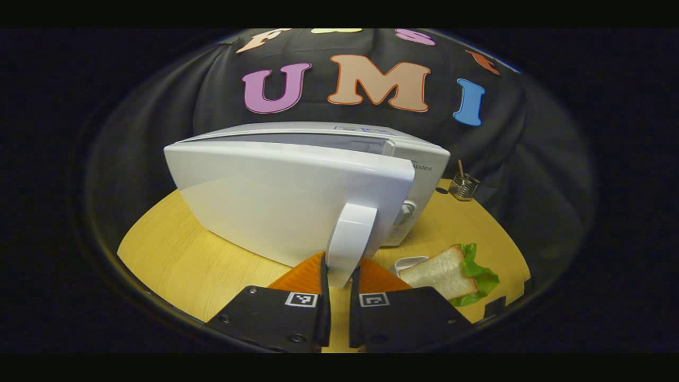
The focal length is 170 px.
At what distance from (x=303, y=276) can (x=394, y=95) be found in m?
0.636

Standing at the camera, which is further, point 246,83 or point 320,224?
point 246,83

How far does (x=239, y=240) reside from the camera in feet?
0.752

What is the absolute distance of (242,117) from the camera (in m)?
0.578

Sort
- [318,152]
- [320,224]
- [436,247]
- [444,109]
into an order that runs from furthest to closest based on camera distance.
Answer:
[444,109] → [436,247] → [320,224] → [318,152]

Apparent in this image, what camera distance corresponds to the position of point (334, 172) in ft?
0.347

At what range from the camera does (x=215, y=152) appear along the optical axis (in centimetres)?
12.0

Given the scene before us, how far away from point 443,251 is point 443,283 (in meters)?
0.052

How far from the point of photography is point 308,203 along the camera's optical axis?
130mm

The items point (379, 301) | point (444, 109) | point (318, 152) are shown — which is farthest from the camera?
point (444, 109)

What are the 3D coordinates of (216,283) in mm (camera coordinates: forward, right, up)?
(190, -208, -172)

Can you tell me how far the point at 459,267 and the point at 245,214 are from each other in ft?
0.882

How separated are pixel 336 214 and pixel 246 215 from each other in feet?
0.360

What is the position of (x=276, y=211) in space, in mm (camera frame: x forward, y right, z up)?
(149, -58, -18)

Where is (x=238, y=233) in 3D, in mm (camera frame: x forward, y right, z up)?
(210, -146, -65)

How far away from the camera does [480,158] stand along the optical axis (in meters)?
0.487

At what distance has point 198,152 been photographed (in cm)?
12.5

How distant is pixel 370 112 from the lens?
1.756 ft

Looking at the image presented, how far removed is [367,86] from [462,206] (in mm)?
583

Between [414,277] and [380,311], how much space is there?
0.168 metres

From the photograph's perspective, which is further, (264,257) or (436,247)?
(436,247)

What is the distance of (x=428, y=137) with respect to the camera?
53.8 centimetres

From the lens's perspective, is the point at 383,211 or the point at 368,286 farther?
the point at 383,211
